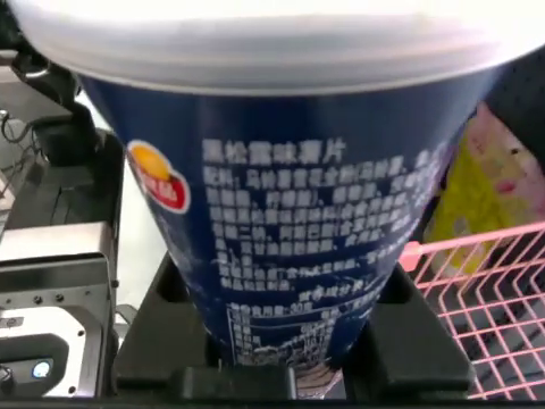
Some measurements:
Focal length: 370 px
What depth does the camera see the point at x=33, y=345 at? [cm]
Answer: Approximately 36.8 centimetres.
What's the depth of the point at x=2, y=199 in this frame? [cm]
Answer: Approximately 131.7 centimetres.
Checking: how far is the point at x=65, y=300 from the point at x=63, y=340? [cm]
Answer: Approximately 5.8 centimetres.
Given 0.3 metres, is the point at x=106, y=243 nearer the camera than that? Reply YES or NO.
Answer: NO.
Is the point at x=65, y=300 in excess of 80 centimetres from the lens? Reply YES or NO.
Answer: NO.
